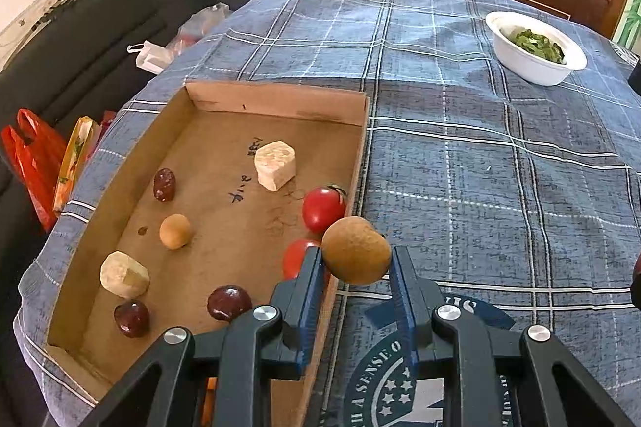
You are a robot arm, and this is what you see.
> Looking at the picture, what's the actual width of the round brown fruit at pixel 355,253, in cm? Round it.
3
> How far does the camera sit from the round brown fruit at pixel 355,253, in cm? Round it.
11
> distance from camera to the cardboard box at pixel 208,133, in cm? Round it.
28
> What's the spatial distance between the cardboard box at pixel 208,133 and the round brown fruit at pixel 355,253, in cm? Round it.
24
